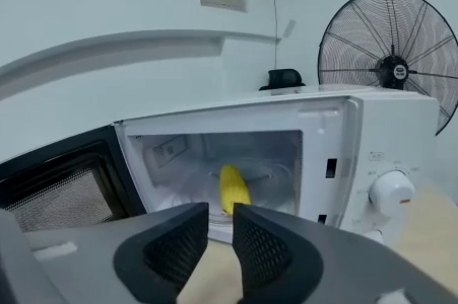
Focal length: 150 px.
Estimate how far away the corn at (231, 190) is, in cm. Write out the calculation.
Physical span ≈ 5.1 cm
Endpoints: (219, 190), (248, 190)
Apparent span = 248 - 219 = 29 px
Depth = focal length · physical span / apparent span = 150 · 5.1 / 29 = 26.4 cm
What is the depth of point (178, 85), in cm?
108.3
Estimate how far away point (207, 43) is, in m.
1.142
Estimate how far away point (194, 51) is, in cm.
110.0
